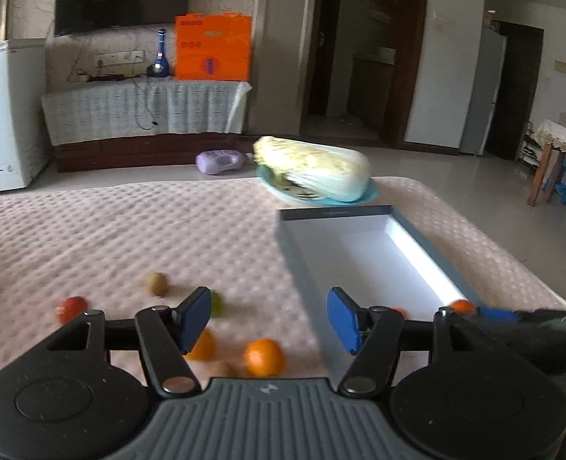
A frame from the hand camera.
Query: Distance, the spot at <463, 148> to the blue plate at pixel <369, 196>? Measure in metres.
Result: I'd say 3.108 metres.
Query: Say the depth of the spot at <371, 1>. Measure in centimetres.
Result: I'd say 270.4 centimetres.
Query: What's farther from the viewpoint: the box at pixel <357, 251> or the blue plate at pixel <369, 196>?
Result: I'd go with the blue plate.
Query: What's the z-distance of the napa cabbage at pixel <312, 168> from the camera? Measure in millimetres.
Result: 474 millimetres or so.
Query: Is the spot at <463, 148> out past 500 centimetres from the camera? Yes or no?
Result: No
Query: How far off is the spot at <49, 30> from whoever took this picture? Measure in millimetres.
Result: Roughly 1241 millimetres from the viewpoint.
